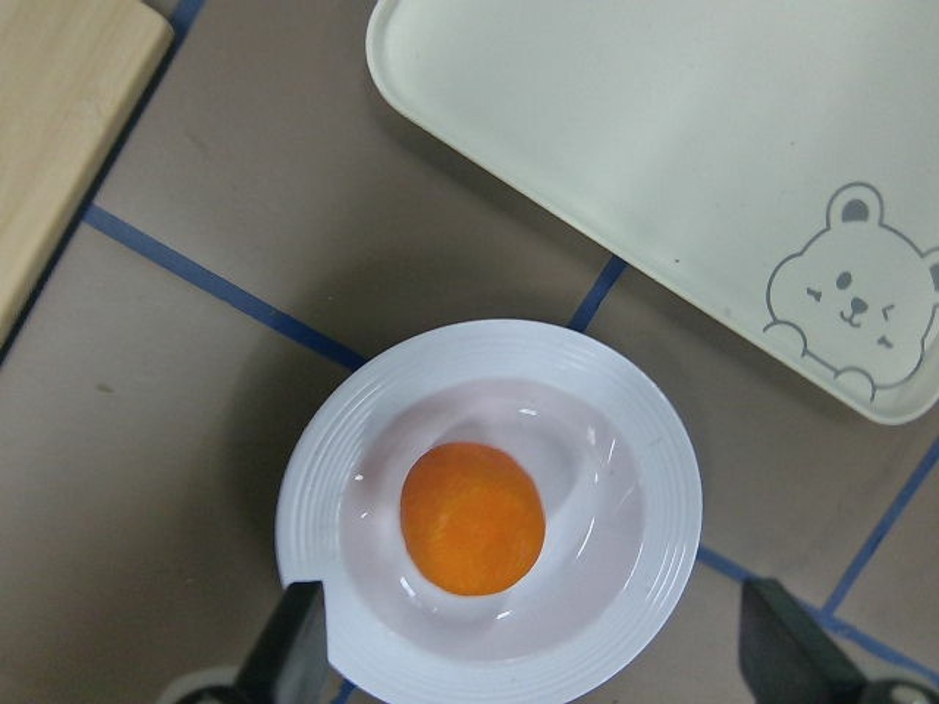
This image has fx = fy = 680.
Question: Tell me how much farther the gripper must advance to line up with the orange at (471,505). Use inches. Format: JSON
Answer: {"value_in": 5.8}

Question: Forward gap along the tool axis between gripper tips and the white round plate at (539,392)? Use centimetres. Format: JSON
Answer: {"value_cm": 19.5}

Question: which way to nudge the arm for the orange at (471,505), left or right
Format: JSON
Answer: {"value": "left"}

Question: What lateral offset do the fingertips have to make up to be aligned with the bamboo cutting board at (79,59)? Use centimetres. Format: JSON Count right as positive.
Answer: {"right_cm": -19.1}

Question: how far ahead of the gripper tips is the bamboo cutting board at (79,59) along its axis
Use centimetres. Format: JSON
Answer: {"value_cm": 16.5}

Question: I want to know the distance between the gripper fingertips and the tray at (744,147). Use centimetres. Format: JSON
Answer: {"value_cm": 30.0}

